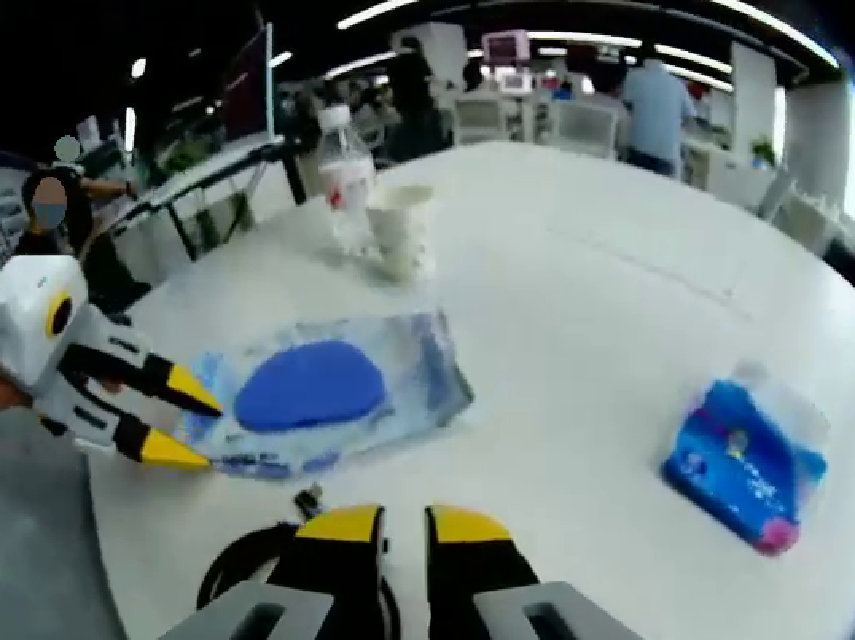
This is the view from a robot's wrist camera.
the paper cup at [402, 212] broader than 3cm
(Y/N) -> Y
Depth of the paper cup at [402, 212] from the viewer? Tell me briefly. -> Along the camera's viewing axis, the paper cup at [402, 212] is 26.8cm out.
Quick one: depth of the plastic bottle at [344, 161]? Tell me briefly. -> From where the picture was taken, the plastic bottle at [344, 161] is about 30.5cm away.
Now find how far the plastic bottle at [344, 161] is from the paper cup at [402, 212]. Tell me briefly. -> Straight-line distance, the paper cup at [402, 212] to the plastic bottle at [344, 161]: 10.6cm.
